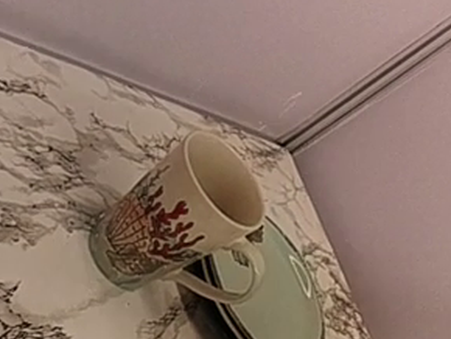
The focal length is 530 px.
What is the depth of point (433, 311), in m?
0.771
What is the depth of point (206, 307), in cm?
52.9
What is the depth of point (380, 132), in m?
0.897
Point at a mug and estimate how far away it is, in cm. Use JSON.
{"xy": [195, 206], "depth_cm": 38.3}
